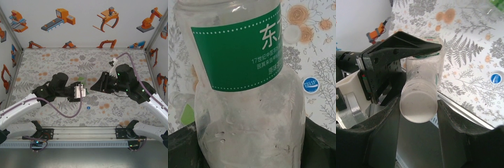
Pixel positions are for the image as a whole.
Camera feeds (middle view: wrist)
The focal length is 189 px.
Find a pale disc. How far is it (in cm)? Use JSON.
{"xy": [291, 33], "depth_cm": 35.2}
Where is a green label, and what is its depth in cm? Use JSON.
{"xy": [241, 52], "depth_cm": 6.4}
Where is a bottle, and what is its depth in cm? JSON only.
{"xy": [246, 116], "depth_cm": 8.0}
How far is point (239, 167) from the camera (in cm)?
9.1
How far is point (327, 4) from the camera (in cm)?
33.2
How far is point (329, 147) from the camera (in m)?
0.072
